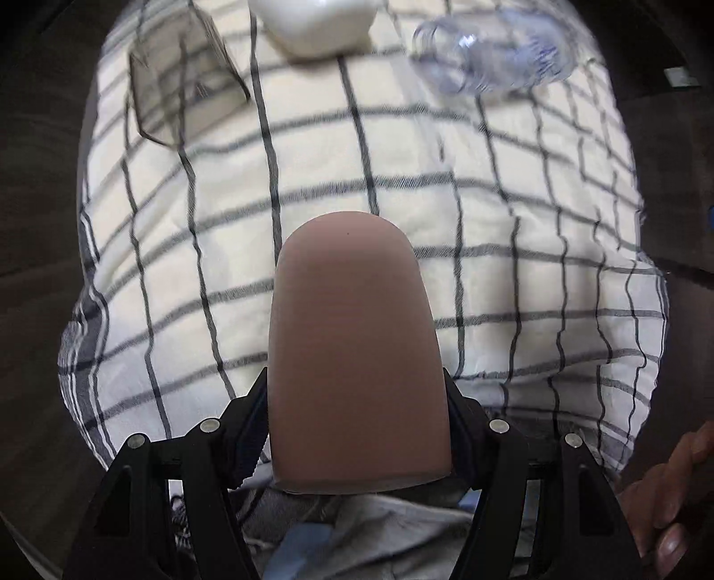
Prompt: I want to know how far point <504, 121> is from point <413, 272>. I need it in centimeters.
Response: Best guess: 16.3 centimeters.

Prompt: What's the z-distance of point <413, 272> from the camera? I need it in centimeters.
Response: Maybe 10.8 centimeters.

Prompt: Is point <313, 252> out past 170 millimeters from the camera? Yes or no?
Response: No

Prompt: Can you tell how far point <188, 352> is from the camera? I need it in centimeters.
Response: Roughly 17.8 centimeters from the viewpoint.

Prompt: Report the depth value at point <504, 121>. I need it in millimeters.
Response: Point <504, 121> sits about 153 millimeters away.

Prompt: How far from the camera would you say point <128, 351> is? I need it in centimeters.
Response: It's about 16.2 centimeters away.

